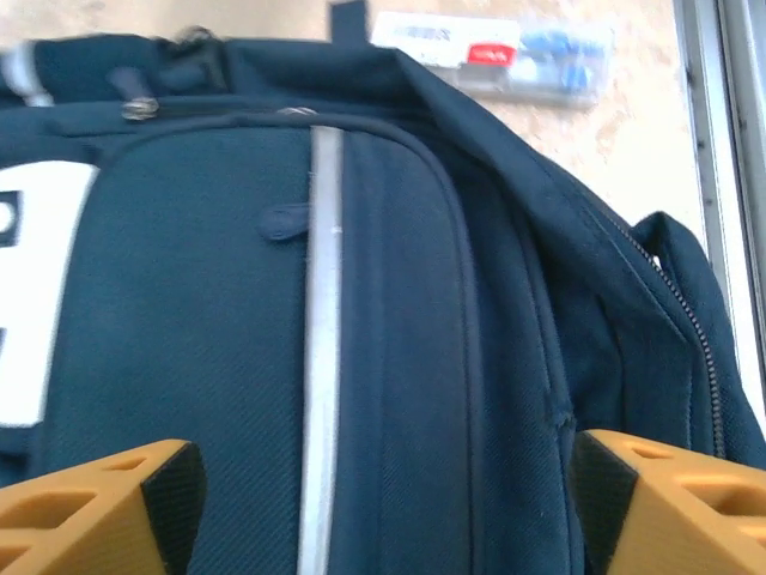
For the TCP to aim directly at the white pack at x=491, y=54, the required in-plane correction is 5 cm to the right and 7 cm up.
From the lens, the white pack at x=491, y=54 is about 24 cm away.
